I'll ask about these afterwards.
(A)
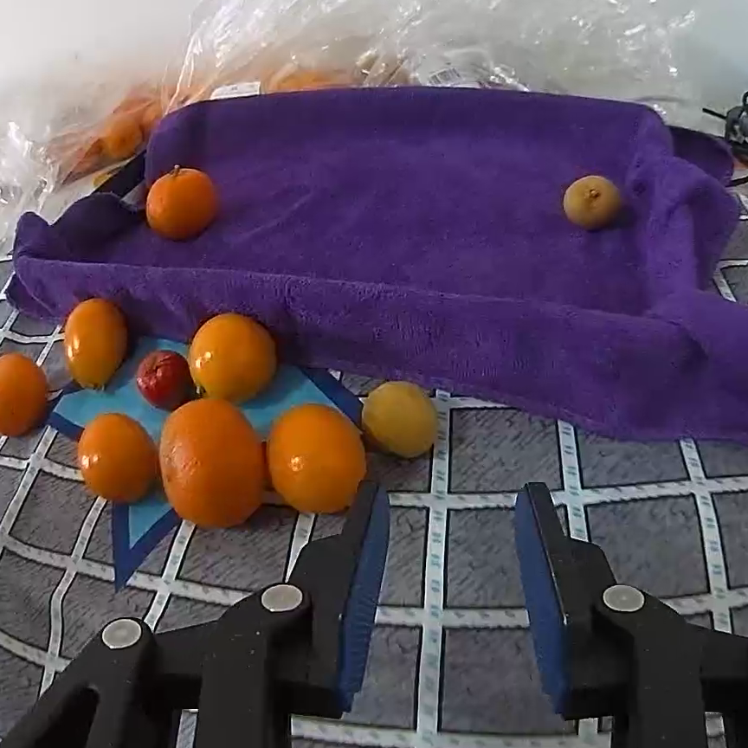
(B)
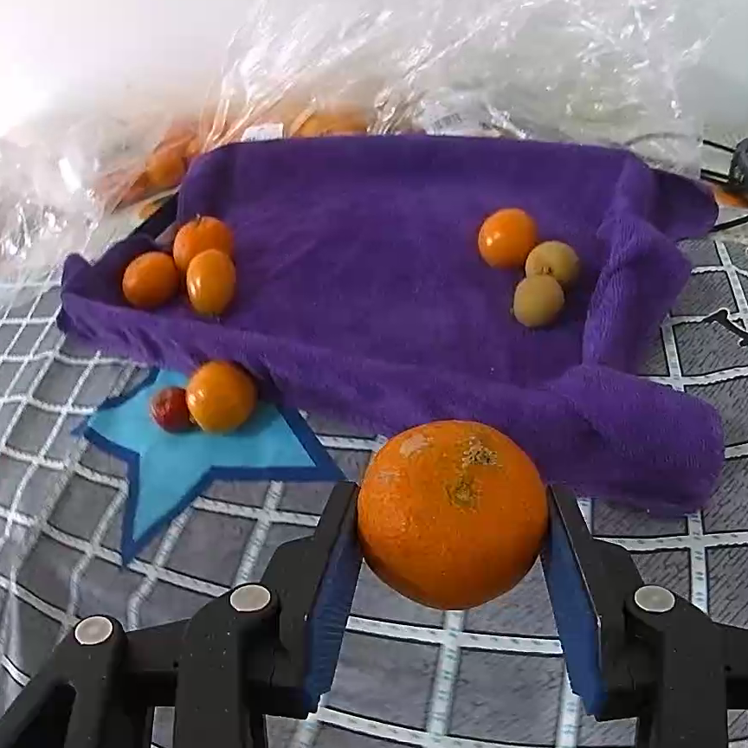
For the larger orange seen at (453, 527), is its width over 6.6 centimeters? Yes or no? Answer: No.
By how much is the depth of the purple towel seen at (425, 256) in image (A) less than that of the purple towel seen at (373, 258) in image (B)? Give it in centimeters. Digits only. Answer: 6.8
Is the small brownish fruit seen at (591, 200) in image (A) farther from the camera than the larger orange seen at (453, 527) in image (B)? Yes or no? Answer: Yes.
